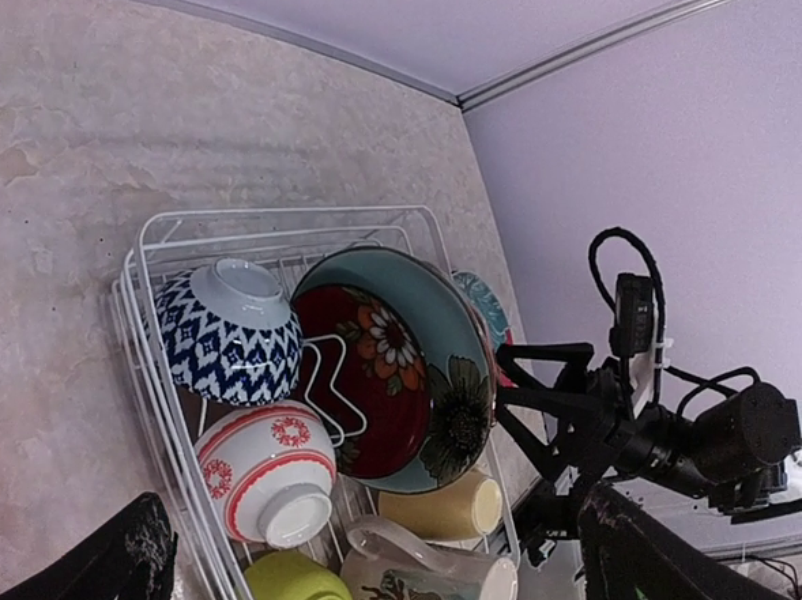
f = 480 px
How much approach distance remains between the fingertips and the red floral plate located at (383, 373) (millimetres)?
220

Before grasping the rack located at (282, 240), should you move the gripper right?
No

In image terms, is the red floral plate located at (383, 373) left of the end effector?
No

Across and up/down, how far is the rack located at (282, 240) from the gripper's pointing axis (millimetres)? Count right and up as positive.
-83, -82

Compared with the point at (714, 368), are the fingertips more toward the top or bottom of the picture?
Bottom

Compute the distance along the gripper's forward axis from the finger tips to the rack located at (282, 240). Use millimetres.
379

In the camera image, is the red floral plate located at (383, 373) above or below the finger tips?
Above

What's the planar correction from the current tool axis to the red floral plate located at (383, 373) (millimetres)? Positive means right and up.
11, -125

